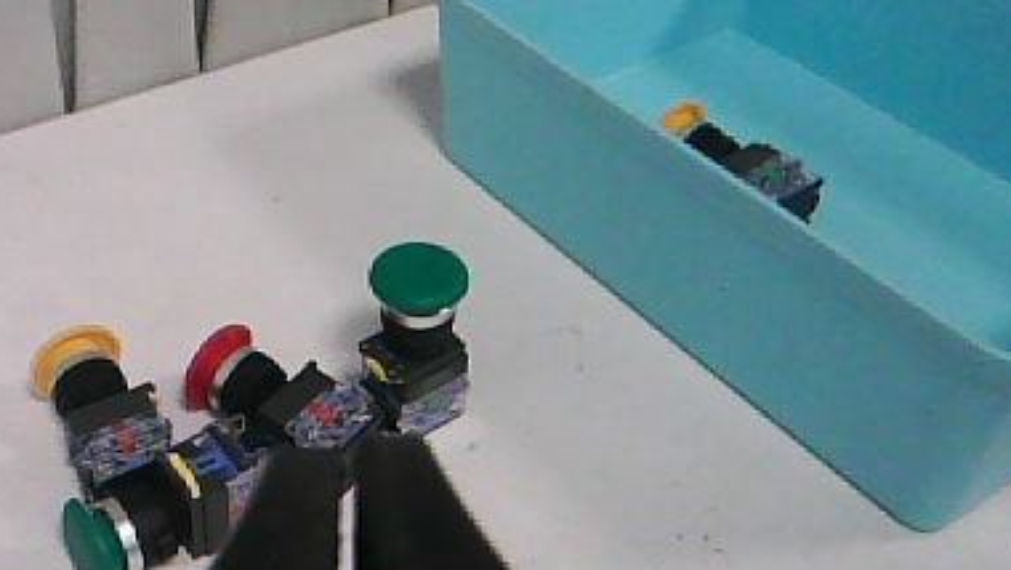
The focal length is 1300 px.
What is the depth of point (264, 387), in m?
0.48
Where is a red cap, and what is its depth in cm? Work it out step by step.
Position in the image: (235, 336)
Edge pixels: (187, 400), (239, 326)
Span in the image = √((239 − 187)² + (400 − 326)²) = 90 px
Actual span ≈ 3.5 cm
Distance = focal length × actual span ÷ span in the image = 1300 × 3.5 ÷ 90 = 50.6 cm
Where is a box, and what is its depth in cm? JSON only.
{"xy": [996, 270], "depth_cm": 59.0}
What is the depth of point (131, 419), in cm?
45.5
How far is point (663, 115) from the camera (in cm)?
67.3
